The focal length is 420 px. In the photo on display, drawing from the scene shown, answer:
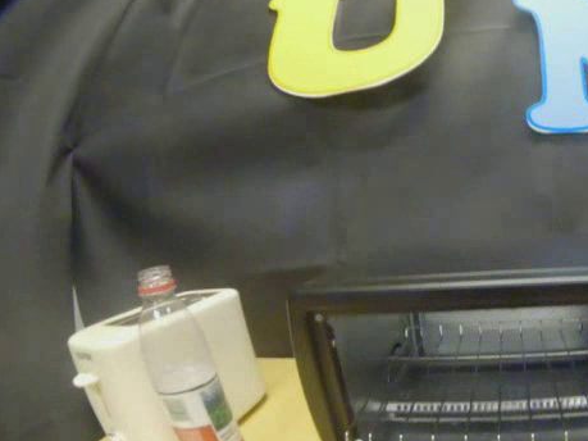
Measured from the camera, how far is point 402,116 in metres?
0.59

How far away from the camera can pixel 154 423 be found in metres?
0.38

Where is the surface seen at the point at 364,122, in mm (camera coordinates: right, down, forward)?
(96, -171, 618)

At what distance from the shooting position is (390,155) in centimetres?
60.0

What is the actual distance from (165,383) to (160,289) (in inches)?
3.54

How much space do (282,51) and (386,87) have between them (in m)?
0.22

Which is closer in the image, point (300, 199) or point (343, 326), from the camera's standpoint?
point (343, 326)

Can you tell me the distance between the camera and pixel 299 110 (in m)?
0.66

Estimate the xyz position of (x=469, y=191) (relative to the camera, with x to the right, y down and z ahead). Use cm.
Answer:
(24.3, -5.1, 54.3)

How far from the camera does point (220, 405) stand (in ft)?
1.14

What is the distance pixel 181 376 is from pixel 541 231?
0.49 m

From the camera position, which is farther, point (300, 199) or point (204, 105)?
point (204, 105)

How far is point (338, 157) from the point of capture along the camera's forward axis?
63.6 centimetres

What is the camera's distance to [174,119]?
784 mm

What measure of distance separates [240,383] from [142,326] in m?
0.23

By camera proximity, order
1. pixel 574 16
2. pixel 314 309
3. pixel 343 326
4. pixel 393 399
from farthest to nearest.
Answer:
pixel 574 16 → pixel 393 399 → pixel 343 326 → pixel 314 309

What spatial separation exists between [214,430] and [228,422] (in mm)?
19

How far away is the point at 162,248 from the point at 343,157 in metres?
0.42

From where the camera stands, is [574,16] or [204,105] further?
[204,105]

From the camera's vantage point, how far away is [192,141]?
2.488 feet

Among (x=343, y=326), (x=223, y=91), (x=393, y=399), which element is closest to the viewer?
(x=343, y=326)

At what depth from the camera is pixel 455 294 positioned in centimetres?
21.6

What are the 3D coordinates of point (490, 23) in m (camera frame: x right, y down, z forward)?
(0.258, -0.374, 0.542)
